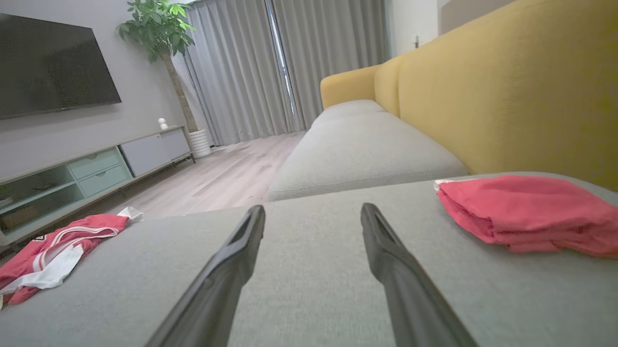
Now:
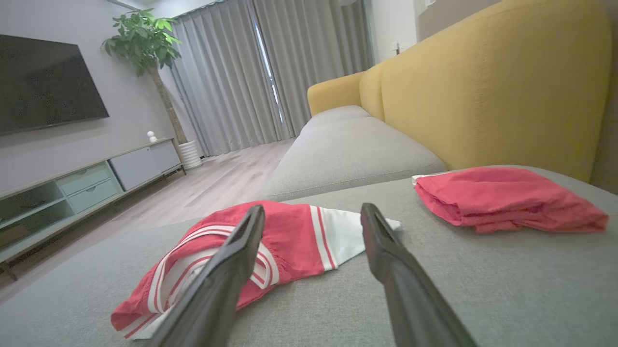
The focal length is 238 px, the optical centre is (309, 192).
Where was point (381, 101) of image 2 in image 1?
[397, 97]
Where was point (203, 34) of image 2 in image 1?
[218, 21]
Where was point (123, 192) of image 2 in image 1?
[133, 178]
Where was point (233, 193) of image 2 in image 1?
[241, 184]
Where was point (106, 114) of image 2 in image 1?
[118, 100]
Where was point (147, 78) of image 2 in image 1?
[159, 65]
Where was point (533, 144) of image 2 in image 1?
[565, 150]
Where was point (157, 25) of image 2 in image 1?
[171, 10]
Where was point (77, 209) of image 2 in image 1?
[87, 193]
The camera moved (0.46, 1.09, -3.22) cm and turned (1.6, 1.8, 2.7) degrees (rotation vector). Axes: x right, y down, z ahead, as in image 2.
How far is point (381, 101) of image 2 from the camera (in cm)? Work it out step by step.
Same point in image 1: (397, 97)
Lens distortion: small
Corrected for the turn = (397, 97) rotated by (-1.6, -1.8, -2.7) degrees = (383, 102)
Shift in x = 383 - 381 = 2 px, too small to triangulate
Estimated depth: about 159.1 cm
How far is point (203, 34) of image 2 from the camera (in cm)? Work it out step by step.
Same point in image 1: (218, 21)
Lens distortion: small
Corrected for the turn = (218, 21) rotated by (-1.6, -1.8, -2.7) degrees = (203, 33)
Shift in y = 33 - 34 = -1 px, too small to triangulate
Estimated depth: about 336.8 cm
